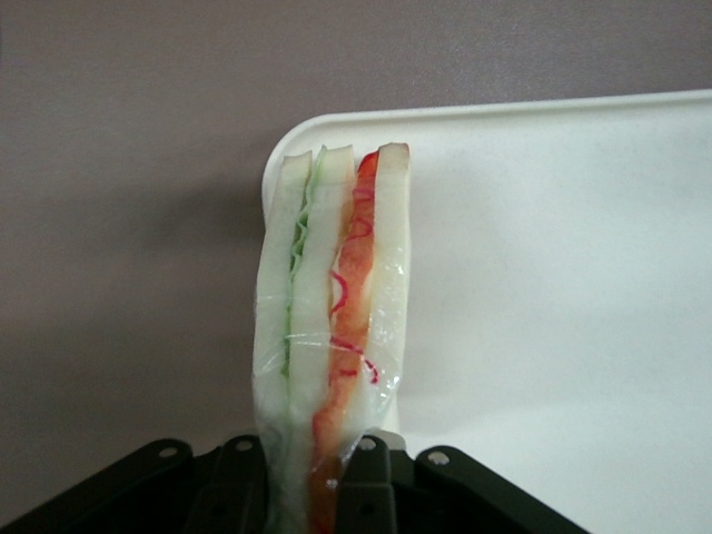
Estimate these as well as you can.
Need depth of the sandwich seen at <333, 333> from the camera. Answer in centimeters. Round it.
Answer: about 13 cm
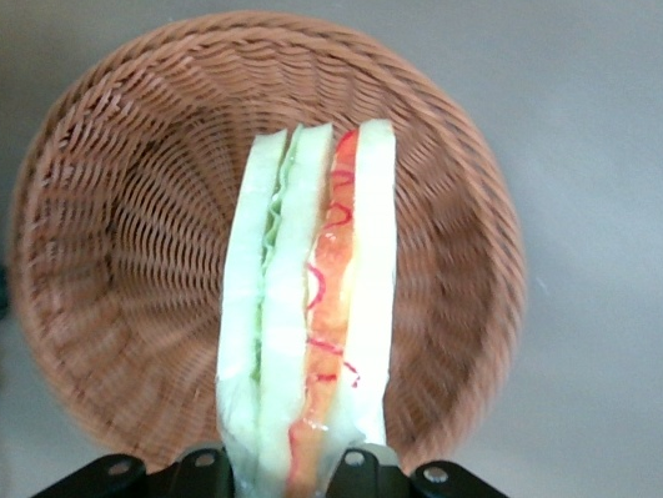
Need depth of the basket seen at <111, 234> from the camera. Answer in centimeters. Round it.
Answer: about 32 cm
